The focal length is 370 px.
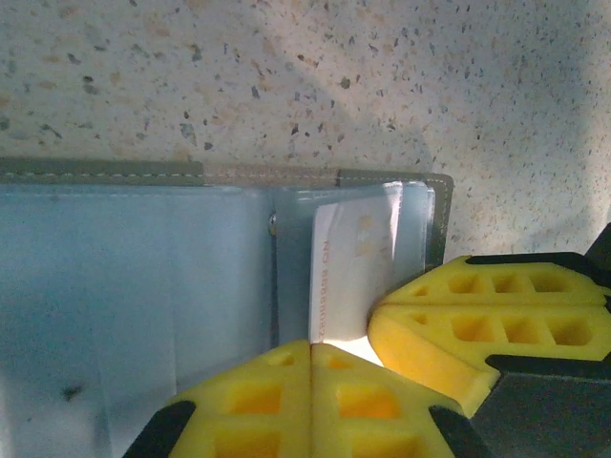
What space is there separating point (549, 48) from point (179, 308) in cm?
20.1

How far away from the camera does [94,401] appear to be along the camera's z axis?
0.270 feet

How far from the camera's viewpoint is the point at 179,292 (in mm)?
89

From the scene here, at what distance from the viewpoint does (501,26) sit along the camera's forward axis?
0.151m

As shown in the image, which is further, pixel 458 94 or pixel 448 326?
pixel 458 94

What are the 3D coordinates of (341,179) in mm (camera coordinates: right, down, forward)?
(11, -16, 119)

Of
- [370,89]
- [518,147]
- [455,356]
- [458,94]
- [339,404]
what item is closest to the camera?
[339,404]

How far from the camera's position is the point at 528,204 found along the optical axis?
197 mm

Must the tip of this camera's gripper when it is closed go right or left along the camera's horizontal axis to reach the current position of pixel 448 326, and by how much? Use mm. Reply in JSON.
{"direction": "right", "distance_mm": 39}

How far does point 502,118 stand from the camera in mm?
166

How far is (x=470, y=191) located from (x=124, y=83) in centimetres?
14.0

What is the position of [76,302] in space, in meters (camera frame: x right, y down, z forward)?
(-0.048, 0.016, 0.077)

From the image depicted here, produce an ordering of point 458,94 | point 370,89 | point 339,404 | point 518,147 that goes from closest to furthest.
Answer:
1. point 339,404
2. point 370,89
3. point 458,94
4. point 518,147

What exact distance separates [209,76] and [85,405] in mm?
80

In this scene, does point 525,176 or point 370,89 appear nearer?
point 370,89

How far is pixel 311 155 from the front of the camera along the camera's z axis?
0.362 ft

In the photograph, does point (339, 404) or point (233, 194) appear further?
point (233, 194)

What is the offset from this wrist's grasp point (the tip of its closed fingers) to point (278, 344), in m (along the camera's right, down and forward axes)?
(-0.009, 0.000, 0.016)

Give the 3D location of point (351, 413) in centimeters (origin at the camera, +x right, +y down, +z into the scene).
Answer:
(0.9, 3.6, 7.2)

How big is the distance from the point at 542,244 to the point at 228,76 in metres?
0.209

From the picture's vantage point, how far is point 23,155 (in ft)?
0.235

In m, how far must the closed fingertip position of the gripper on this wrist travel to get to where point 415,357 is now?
0.033

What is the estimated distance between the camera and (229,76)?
0.092 metres

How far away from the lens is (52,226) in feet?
0.239

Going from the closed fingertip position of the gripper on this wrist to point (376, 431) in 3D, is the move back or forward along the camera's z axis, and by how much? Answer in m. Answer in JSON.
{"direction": "back", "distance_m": 0.036}

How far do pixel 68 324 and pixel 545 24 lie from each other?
0.218 m

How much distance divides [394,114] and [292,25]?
4.7 centimetres
